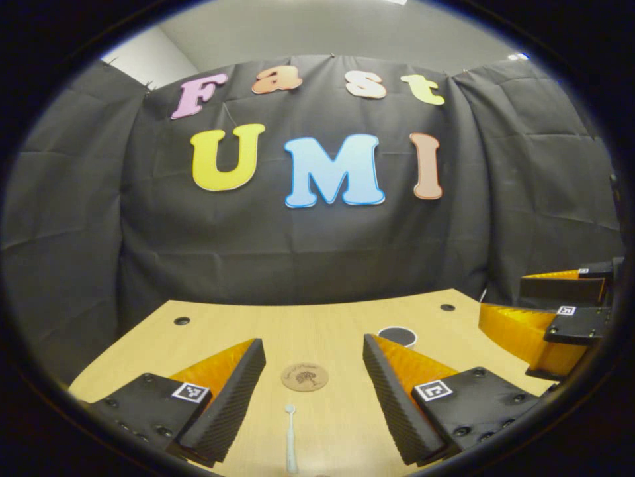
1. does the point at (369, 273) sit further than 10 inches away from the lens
Yes
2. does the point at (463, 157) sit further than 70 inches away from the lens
No
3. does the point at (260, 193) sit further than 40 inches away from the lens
No
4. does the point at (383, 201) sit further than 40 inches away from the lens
No
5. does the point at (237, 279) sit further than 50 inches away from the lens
No
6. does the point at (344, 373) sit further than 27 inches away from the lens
No
